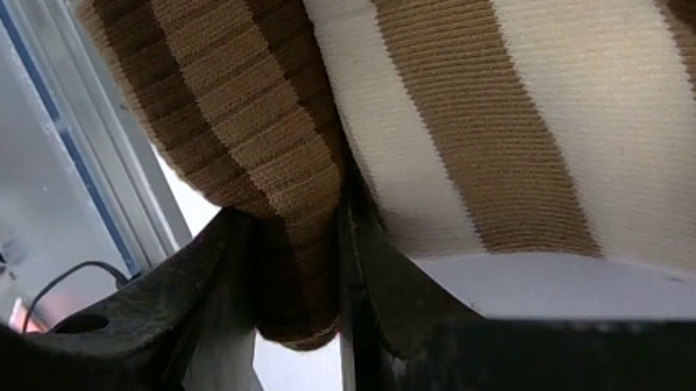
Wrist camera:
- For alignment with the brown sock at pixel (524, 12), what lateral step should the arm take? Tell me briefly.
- 1.3 inches right to line up with the brown sock at pixel (524, 12).
